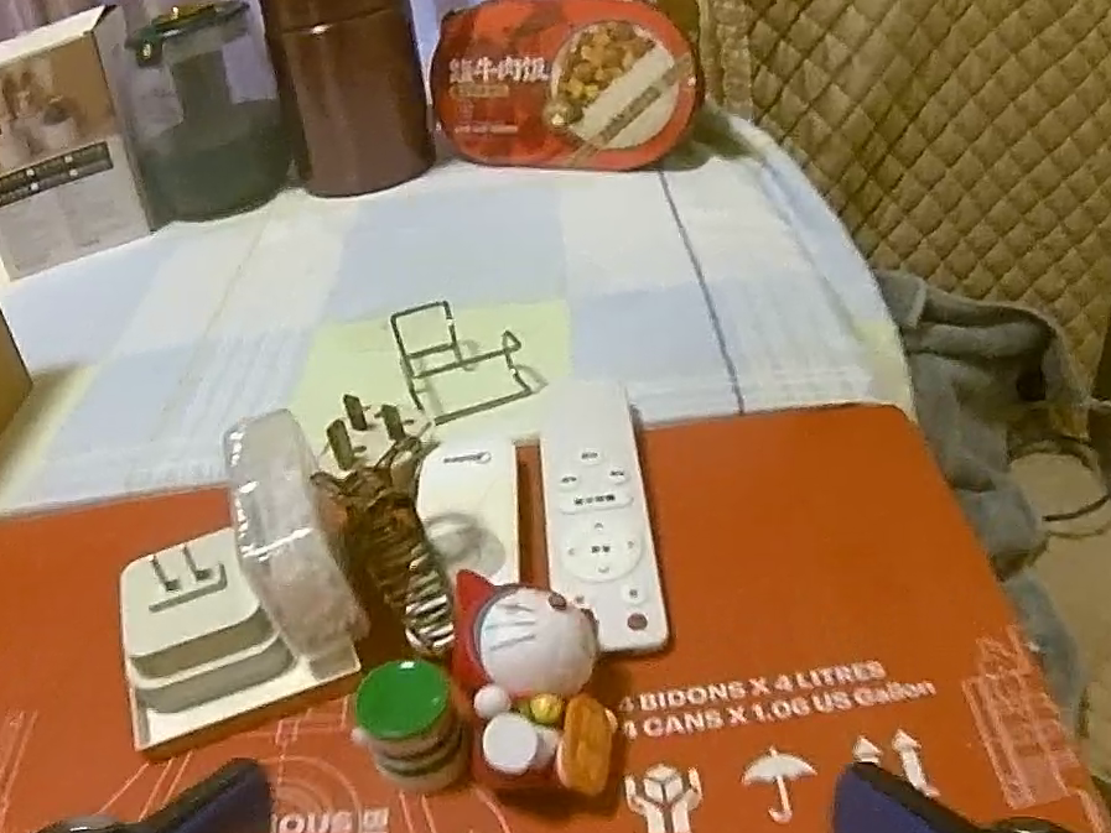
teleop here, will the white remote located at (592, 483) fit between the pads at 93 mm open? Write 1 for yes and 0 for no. 1
